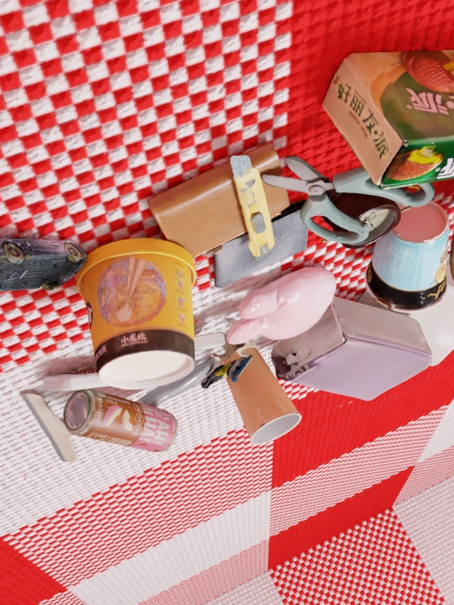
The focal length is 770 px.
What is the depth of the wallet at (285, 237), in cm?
87.0
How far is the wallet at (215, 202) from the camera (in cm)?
76.3
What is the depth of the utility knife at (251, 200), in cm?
75.6
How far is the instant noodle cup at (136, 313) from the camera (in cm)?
75.8
